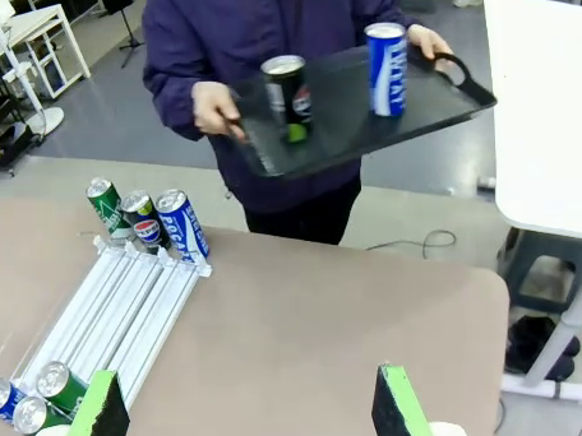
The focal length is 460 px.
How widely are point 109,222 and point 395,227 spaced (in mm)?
1405

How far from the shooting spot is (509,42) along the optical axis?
1185mm

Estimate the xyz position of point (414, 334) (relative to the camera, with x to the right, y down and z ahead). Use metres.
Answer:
(0.175, 0.163, 0.621)

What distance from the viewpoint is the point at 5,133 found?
2.827 metres

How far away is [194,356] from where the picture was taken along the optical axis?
2.121ft

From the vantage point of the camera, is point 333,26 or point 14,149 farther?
point 14,149

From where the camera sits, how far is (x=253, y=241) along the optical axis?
783 mm

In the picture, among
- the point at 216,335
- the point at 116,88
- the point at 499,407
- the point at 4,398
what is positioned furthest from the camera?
the point at 116,88

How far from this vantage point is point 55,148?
2831 mm

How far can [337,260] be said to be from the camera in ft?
2.394

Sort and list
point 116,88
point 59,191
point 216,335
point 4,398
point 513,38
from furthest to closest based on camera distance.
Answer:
point 116,88
point 59,191
point 513,38
point 216,335
point 4,398

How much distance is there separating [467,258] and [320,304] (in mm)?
1298

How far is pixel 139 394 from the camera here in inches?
24.10

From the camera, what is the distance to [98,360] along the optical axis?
2.144 feet

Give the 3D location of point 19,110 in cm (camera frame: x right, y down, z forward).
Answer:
(-196.9, -80.7, 291.4)

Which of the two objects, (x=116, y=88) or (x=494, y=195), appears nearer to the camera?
(x=494, y=195)

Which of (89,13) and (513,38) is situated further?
(89,13)

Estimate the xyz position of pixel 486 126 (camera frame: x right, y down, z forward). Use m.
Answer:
(1.076, -0.500, 2.348)

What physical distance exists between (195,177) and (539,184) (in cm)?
183.6

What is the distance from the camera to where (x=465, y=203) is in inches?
78.68

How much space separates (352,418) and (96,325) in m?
0.437

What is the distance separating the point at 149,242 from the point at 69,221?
273 millimetres

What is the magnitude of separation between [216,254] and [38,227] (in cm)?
45.0
